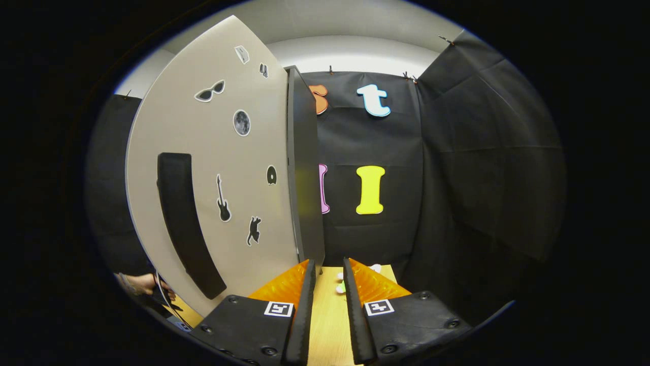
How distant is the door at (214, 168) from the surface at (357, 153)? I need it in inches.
About 33.0 in.
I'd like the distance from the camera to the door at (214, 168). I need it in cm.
It's 15.8 cm away.
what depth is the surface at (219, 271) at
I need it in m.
Approximately 0.140 m.
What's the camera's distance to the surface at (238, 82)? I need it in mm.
Roughly 176 mm.
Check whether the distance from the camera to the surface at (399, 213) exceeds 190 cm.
no
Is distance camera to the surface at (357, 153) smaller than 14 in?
no
